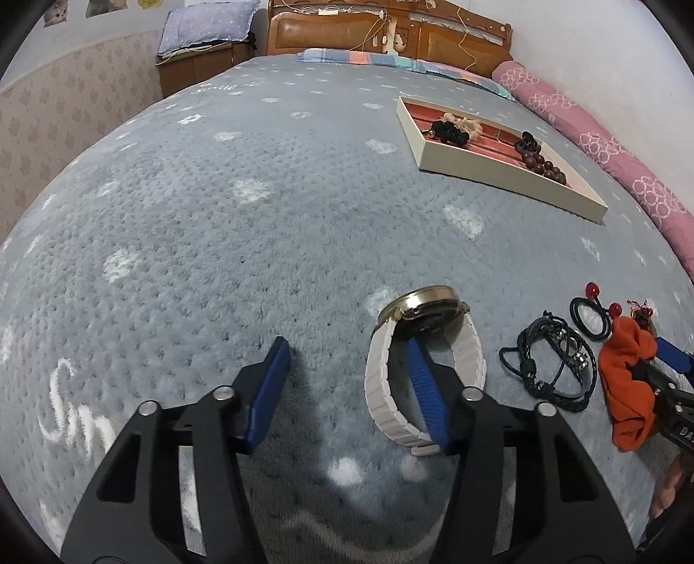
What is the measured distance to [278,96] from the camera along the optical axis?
456 mm

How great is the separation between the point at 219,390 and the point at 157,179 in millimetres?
259

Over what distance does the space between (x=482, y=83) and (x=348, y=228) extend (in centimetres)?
167.1

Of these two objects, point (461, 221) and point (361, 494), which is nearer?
point (361, 494)

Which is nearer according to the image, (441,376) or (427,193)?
(441,376)

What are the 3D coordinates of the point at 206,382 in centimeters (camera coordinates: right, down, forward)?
(-6.6, 4.9, 10.6)

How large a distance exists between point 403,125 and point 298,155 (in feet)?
0.613

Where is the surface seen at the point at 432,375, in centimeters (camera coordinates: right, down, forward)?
(2.9, 3.4, 8.5)

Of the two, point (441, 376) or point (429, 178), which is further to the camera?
point (429, 178)

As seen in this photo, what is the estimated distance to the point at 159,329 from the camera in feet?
0.392

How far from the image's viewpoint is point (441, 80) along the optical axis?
3.411 feet

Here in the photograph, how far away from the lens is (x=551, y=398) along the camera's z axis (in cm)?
11.0

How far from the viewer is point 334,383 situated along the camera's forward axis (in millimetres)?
118

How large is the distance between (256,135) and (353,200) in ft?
0.614

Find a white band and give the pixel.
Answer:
[468, 355]

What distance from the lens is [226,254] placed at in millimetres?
163

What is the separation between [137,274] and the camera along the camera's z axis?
0.140m

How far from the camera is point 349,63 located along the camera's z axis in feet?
3.501
